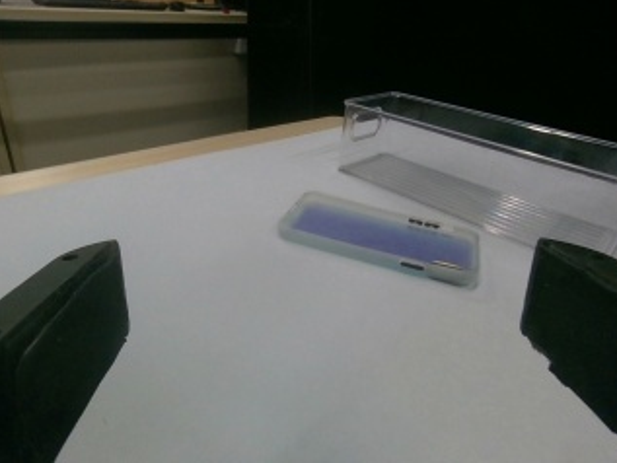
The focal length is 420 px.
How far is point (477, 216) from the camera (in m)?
0.357
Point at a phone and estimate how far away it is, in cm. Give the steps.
Pixel: (419, 246)
Edges: (285, 214), (478, 261)
Apparent span = √((478 − 285)² + (261 − 214)²) = 199 px
Actual span ≈ 14.9 cm
Distance from the camera = focal length × actual span / apparent span = 420 × 14.9 / 199 = 31.4 cm
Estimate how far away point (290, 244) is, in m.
0.306
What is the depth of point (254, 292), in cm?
25.4
